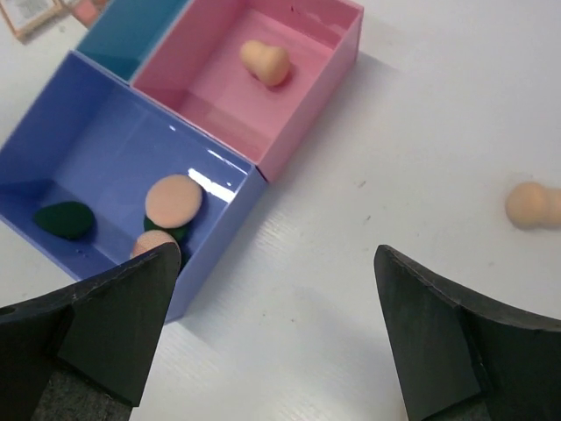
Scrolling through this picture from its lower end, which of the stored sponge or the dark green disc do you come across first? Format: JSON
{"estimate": "the dark green disc"}
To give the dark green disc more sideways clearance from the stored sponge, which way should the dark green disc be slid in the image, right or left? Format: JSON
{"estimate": "left"}
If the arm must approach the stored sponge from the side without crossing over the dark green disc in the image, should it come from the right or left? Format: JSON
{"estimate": "right"}
